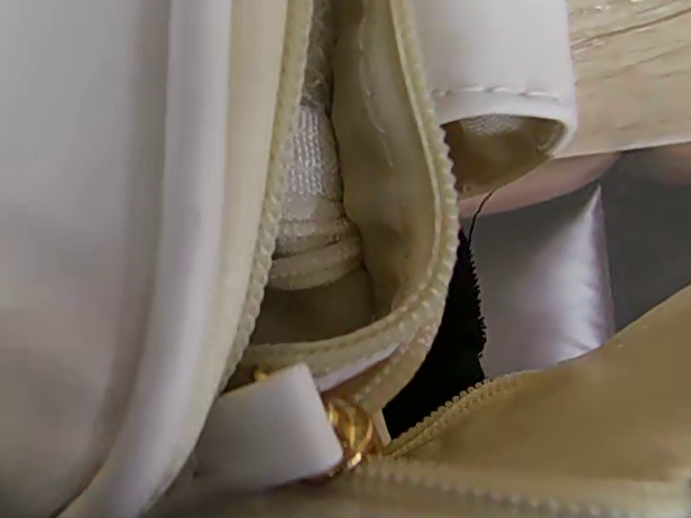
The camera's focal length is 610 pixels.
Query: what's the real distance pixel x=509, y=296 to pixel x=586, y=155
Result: 11.2 cm.
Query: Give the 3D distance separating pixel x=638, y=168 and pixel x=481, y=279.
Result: 12.8 cm.
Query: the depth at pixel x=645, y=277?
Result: 40.8 cm.
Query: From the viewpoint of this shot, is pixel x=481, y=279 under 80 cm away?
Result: Yep.
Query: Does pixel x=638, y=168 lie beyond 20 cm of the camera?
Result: Yep.
